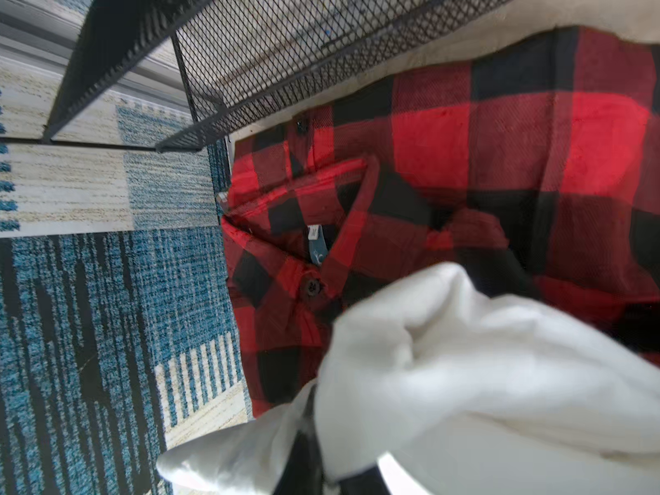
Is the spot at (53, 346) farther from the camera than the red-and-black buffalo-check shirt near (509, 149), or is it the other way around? The spot at (53, 346).
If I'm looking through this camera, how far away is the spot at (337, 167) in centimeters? 17.8 centimeters.
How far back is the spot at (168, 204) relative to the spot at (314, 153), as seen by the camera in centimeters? 15.3 centimeters.
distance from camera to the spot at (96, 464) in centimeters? 26.4 centimeters.
